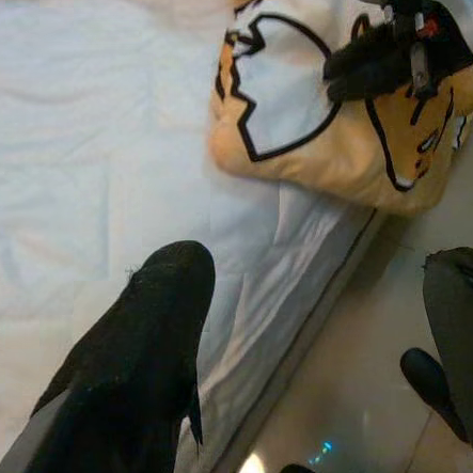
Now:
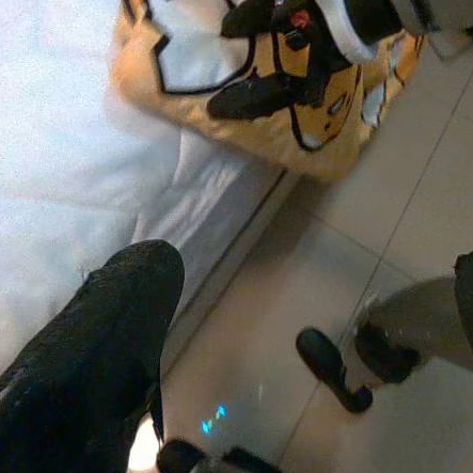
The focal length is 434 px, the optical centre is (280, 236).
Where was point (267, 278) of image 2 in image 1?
[363, 311]
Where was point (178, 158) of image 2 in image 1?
[278, 217]
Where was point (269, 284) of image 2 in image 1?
[366, 318]
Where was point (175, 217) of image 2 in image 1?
[277, 274]
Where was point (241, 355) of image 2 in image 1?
[341, 391]
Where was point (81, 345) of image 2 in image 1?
on the gripper
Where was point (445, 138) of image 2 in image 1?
out of view
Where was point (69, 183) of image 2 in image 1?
hidden
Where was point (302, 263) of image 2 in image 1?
[399, 294]
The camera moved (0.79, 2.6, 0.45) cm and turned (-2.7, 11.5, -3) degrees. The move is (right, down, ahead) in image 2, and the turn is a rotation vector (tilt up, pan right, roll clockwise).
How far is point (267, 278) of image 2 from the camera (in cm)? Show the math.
Match in image 1: (363, 311)
Lens distortion: small
Corrected for the turn = (363, 311) rotated by (2.7, -11.5, 3) degrees = (271, 291)
Shift in y = 291 - 278 = 13 px
Pixels from centre = 291 - 236 = 55 px
Depth = (focal length · move down - pixels from centre · move ahead) / shift = (434 · 2.6 - 55 · 0.45) / 13 = (1128.4 - 24.75) / 13 = 1103.65 / 13 = 84.9 cm
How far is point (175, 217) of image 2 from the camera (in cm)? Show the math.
Match in image 1: (277, 274)
Lens distortion: small
Corrected for the turn = (277, 274) rotated by (2.7, -11.5, 3) degrees = (187, 251)
Shift in y = 251 - 217 = 34 px
Pixels from centre = 251 - 236 = 15 px
Depth = (focal length · move down - pixels from centre · move ahead) / shift = (434 · 2.6 - 15 · 0.45) / 34 = (1128.4 - 6.75) / 34 = 1121.65 / 34 = 33.0 cm
